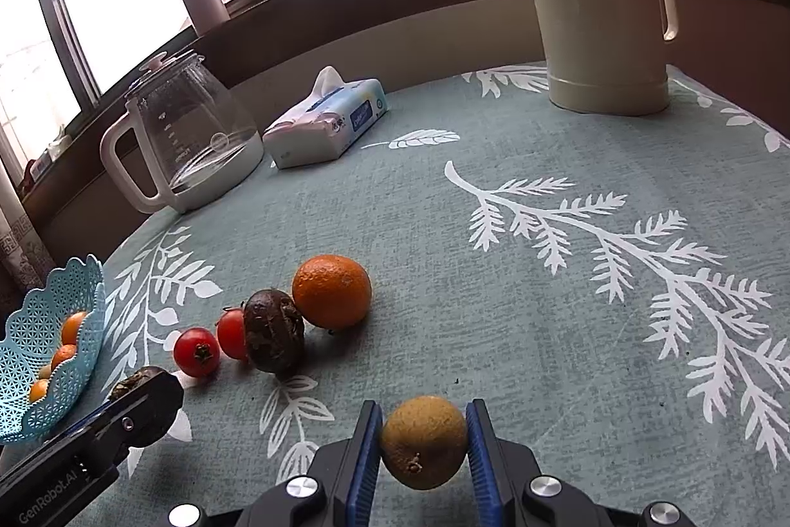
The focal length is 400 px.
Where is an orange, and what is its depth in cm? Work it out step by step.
Position in the image: (332, 291)
Opposite edges: (292, 292), (371, 292)
Span in the image = 371 − 292 = 79 px
Real span ≈ 3.9 cm
Depth = focal length × real span ÷ span in the image = 400 × 3.9 ÷ 79 = 19.7 cm
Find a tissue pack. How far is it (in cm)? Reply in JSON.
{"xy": [321, 125], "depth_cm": 35.1}
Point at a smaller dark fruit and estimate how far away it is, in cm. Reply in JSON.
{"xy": [275, 329], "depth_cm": 17.7}
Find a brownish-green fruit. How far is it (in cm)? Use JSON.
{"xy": [425, 433], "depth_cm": 10.7}
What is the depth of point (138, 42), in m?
0.565
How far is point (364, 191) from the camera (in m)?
0.290
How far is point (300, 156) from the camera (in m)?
0.385
